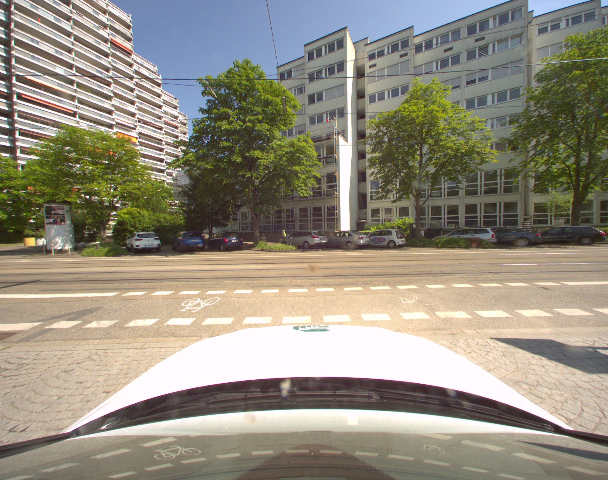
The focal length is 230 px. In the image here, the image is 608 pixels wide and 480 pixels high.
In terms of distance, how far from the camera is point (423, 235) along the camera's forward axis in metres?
22.0

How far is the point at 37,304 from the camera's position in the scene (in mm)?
5298

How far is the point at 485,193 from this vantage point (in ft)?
92.0

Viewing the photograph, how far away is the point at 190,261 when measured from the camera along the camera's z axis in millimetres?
11674

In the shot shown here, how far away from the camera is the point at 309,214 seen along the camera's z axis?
27.1 m

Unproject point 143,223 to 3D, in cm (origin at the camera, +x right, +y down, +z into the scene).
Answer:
(-1772, -164, 2441)

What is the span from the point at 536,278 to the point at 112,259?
19699 mm

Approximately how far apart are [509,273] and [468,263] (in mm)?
2091

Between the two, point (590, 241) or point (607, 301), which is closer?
point (607, 301)

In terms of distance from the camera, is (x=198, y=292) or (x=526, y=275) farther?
(x=526, y=275)

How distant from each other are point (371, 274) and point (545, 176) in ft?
84.6

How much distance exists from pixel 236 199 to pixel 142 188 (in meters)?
7.81

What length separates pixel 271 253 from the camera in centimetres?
1551

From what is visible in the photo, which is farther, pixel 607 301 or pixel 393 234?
pixel 393 234

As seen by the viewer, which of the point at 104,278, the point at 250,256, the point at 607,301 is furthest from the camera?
the point at 250,256

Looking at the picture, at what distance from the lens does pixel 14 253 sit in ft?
64.9

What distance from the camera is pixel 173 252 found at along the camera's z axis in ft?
57.6

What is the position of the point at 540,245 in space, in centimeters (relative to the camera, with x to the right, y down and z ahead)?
(1712, 52, 1676)

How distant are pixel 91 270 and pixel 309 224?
20139 millimetres

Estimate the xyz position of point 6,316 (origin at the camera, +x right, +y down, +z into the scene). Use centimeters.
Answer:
(-611, 155, 461)

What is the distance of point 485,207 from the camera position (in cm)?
2831

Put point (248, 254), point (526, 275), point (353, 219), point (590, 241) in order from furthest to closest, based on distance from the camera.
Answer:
point (353, 219)
point (590, 241)
point (248, 254)
point (526, 275)

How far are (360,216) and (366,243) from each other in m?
15.6
